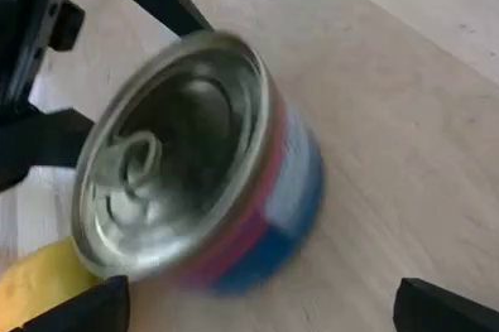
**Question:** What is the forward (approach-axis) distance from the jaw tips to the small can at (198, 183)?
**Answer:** 20 mm

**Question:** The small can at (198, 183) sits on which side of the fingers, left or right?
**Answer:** left

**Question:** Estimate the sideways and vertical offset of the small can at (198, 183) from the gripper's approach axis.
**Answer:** 17 mm to the left, 25 mm up

